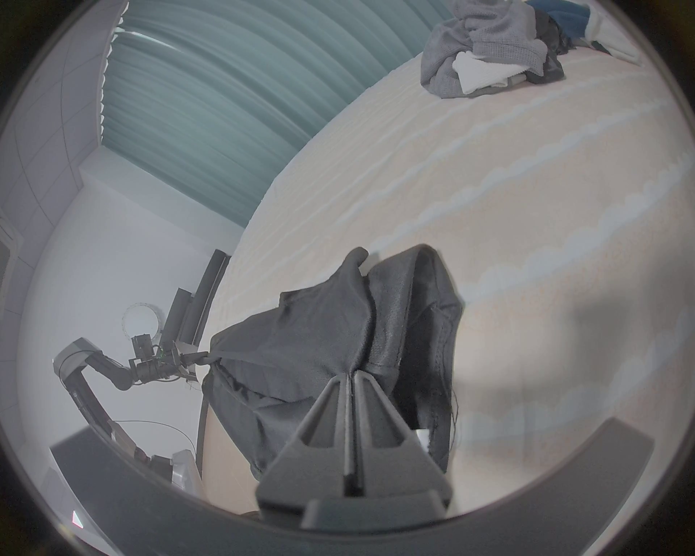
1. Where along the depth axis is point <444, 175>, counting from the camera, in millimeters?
approximately 153 mm
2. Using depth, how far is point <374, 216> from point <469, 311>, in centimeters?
approximately 14.4 cm
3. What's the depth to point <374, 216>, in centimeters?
approximately 20.3 cm
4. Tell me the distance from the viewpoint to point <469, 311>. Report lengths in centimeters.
approximately 9.9 cm
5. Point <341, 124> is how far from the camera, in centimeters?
approximately 61.3 cm
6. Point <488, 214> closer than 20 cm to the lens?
yep
